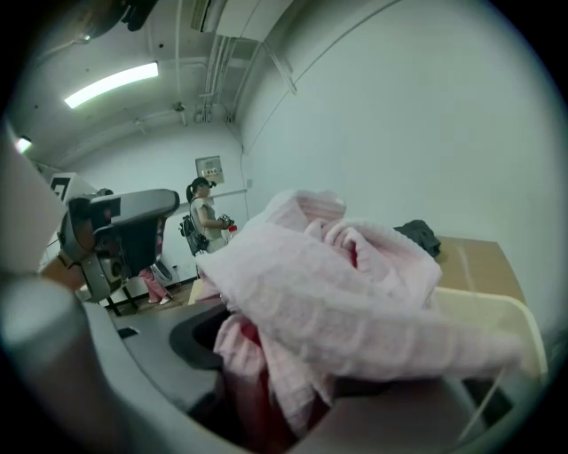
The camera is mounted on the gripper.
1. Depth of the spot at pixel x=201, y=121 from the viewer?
75 inches
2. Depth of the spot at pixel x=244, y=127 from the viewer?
81 inches
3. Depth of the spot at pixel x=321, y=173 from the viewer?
42 inches
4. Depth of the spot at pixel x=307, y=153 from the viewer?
44 inches
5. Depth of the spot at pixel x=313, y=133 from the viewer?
38 inches
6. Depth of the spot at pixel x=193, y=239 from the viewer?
54 inches
